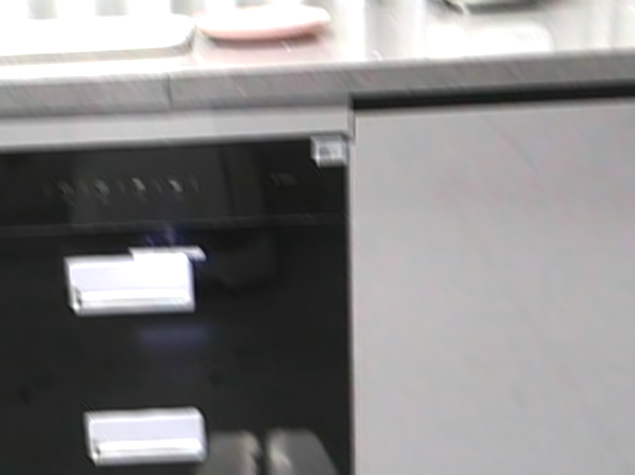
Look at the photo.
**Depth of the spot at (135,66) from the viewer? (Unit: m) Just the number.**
1.21

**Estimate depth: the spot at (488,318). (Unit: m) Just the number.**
1.28

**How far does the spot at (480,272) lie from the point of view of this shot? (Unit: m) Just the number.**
1.26

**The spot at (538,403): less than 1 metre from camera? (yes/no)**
no

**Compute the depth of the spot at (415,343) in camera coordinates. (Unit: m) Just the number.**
1.29

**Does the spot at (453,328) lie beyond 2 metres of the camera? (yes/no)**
no

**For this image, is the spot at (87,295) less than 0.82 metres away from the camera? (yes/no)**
no

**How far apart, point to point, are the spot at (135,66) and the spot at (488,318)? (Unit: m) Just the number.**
0.57

